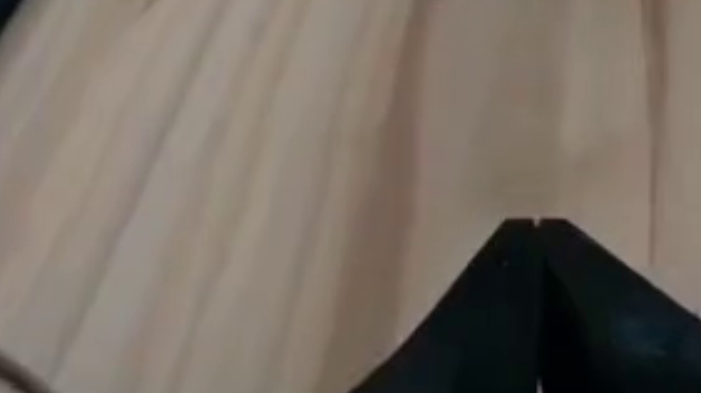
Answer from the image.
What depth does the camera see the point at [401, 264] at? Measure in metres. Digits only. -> 0.378
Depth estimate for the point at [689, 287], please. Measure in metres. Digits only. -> 0.345
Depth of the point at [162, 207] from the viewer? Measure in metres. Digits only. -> 0.420
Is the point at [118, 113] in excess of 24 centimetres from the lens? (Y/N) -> Y
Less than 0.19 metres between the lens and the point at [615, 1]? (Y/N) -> N
